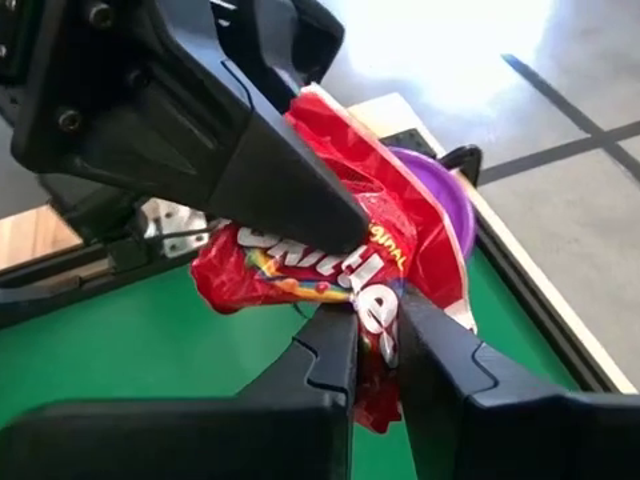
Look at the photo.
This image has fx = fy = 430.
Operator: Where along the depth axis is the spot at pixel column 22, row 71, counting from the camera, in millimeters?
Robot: 99 millimeters
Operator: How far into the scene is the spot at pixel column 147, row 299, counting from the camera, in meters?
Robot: 0.496 meters
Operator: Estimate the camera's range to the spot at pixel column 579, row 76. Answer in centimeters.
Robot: 196.0 centimeters
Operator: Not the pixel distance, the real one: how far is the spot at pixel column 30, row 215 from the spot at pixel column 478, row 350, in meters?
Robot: 0.692 meters
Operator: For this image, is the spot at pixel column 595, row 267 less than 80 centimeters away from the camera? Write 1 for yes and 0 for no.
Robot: 0
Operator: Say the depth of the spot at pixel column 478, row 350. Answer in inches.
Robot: 2.8 inches
